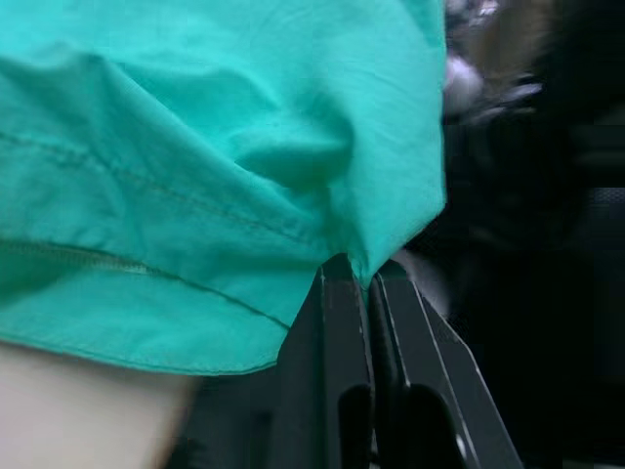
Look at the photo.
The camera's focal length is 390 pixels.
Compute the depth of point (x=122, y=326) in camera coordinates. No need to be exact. ~4 inches
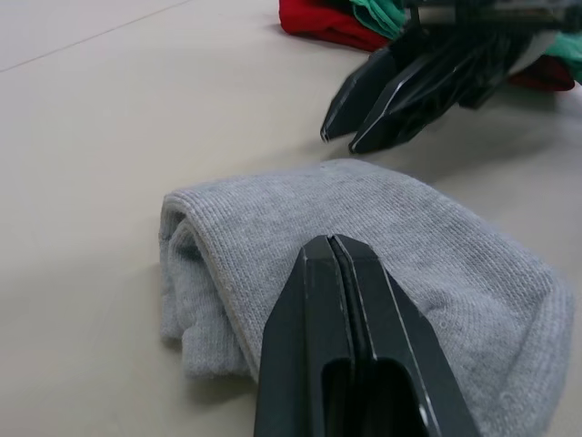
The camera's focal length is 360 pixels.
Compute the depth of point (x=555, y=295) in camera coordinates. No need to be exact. ~4 inches
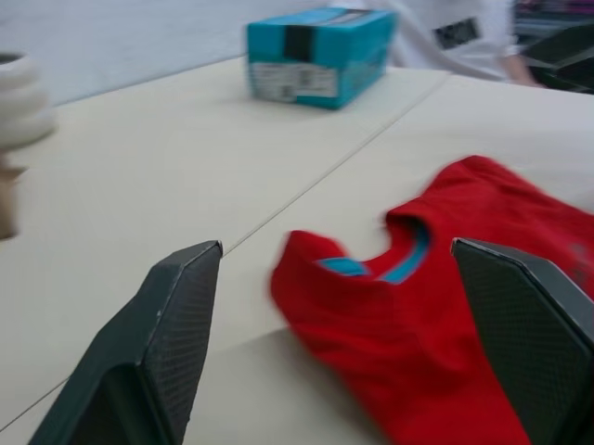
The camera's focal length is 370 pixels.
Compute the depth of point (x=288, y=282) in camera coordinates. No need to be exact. ~7 inches
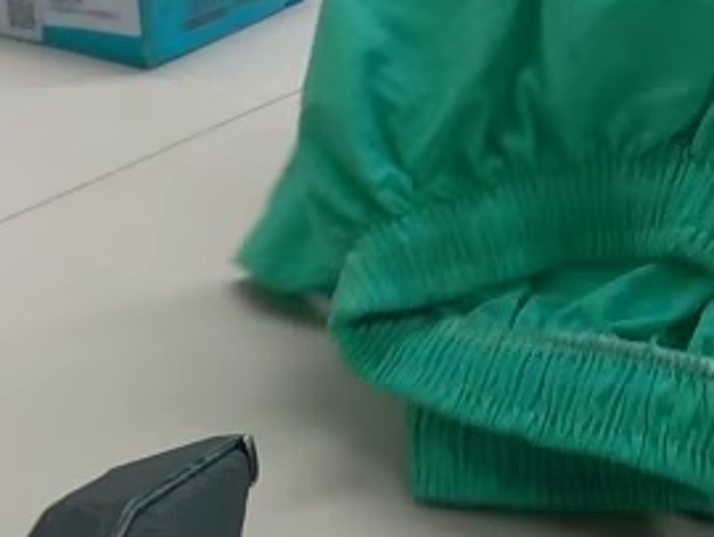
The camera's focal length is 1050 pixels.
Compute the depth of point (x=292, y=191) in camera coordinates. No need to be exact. ~14 inches
